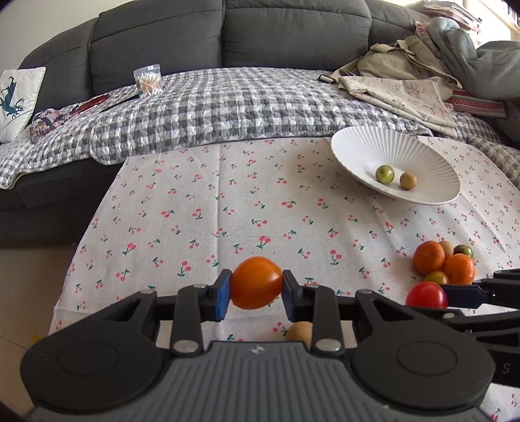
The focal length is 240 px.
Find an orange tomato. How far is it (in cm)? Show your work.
Pixel: (255, 281)
Opposite edges: (256, 256), (256, 309)
Size in the image = 309 − 256 = 53 px
True size ≈ 3.2 cm
Depth = focal length × true size / size in the image = 240 × 3.2 / 53 = 14.5 cm
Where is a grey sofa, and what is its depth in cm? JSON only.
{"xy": [227, 35], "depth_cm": 71.8}
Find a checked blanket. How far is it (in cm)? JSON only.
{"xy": [227, 104], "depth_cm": 41.6}
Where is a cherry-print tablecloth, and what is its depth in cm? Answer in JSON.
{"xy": [227, 201], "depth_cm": 30.4}
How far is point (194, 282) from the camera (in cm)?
22.0
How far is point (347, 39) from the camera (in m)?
0.678
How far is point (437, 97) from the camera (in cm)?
46.8
